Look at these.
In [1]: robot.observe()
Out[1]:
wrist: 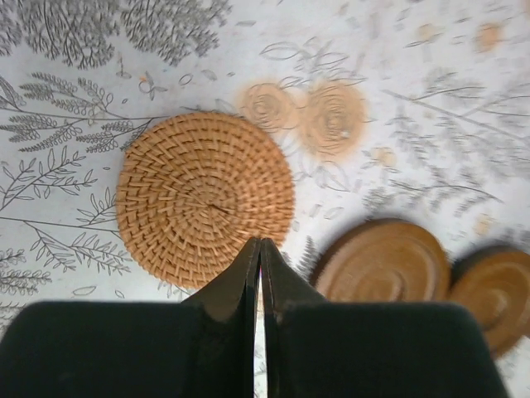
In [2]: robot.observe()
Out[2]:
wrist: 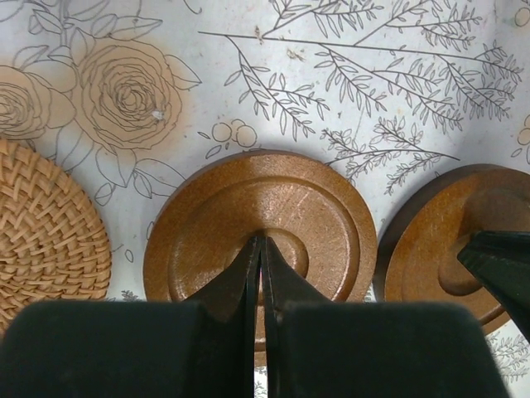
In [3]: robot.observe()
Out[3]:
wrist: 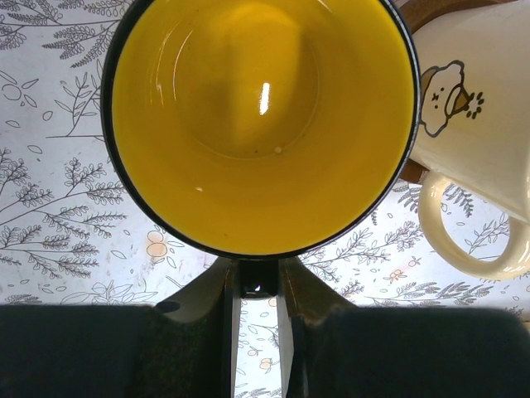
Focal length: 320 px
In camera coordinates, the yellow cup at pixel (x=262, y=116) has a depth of 159 millimeters.
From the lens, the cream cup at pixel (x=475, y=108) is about 110 millimeters away.
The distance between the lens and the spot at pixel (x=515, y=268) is 131 millimeters.
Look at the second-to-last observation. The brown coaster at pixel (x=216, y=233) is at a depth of 141 millimeters.
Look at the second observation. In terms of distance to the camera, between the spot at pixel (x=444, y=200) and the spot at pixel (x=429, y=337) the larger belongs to the spot at pixel (x=444, y=200).
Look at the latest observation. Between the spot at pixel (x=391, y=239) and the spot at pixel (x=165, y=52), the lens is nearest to the spot at pixel (x=165, y=52).
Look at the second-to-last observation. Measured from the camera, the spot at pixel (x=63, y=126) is 121 millimeters away.
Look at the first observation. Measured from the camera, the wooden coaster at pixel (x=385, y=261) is 217 millimeters away.
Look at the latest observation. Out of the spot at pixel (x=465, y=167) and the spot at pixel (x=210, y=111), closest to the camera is the spot at pixel (x=465, y=167).
